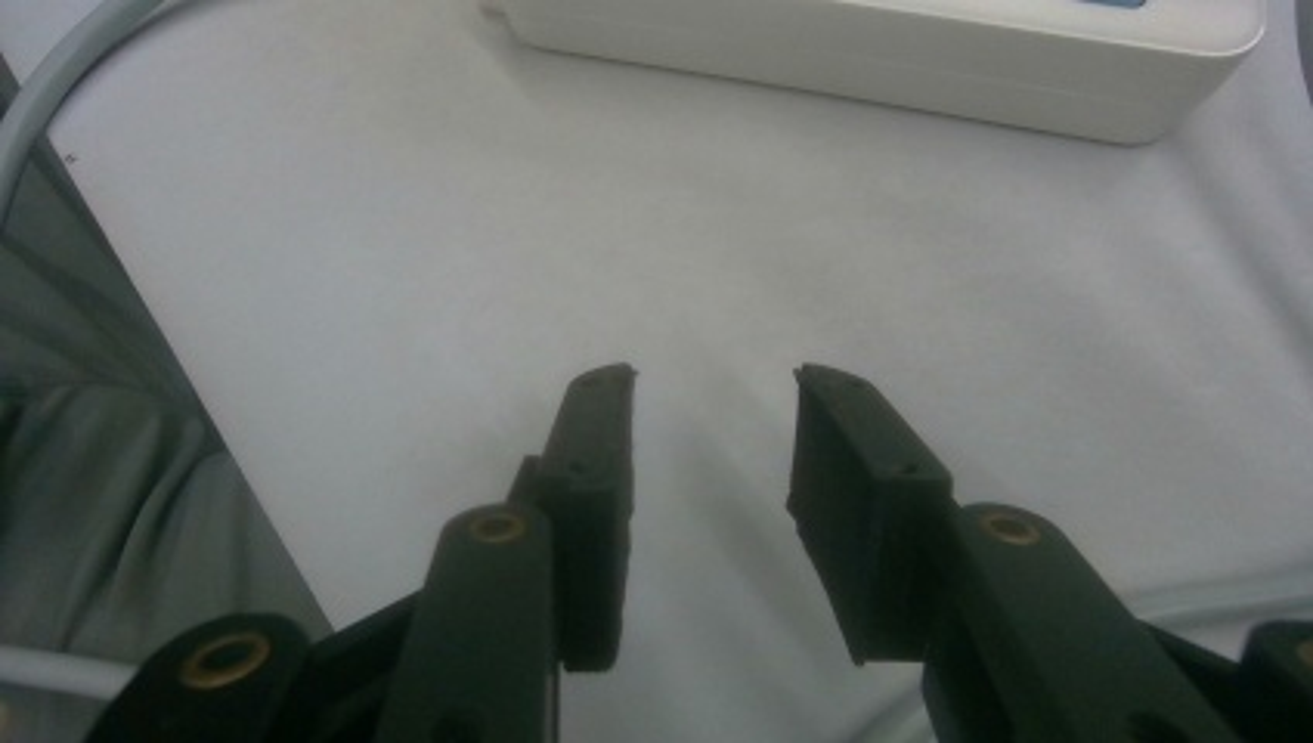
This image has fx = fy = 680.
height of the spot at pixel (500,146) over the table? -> It's 0 millimeters up.
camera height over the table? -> It's 138 millimeters up.
